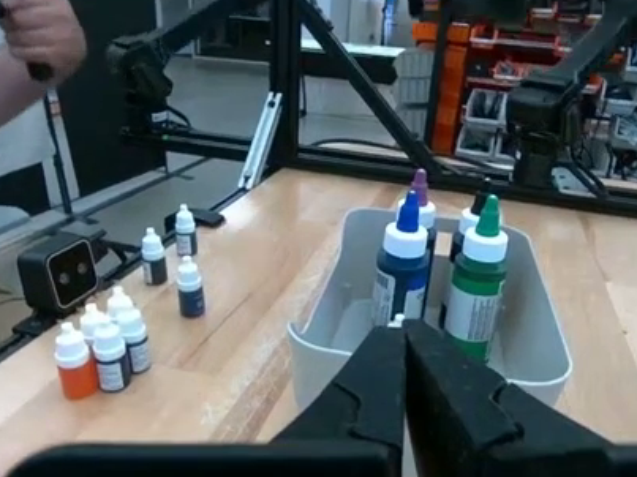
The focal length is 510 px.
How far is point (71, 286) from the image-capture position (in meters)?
0.40

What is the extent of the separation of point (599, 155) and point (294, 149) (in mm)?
1765

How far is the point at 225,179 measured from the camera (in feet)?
10.18

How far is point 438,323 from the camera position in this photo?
1.277ft

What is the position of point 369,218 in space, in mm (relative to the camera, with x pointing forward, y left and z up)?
(396, -40, 15)

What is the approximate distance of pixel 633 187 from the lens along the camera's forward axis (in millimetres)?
716

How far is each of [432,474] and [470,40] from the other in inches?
91.16

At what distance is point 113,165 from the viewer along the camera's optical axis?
9.337ft

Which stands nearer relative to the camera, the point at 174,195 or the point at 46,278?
the point at 46,278

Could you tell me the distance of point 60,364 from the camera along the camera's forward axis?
30.7 cm

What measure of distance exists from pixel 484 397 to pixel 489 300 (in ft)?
0.89

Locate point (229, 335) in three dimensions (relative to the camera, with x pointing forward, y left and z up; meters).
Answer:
(0.382, 0.065, -0.072)

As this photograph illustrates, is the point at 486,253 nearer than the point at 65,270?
Yes

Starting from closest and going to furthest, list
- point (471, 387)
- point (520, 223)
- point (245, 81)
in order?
point (471, 387)
point (520, 223)
point (245, 81)

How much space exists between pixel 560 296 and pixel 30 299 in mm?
434

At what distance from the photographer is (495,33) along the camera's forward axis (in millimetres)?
2088

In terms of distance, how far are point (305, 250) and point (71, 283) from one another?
0.21m

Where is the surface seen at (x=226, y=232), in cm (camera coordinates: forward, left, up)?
(54.7, 9.5, 0.6)

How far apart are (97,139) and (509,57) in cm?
205.3

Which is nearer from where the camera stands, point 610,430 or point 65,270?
point 610,430

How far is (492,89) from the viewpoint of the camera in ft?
6.94

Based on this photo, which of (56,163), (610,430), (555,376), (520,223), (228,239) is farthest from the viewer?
(56,163)

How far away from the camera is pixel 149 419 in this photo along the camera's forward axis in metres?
0.30
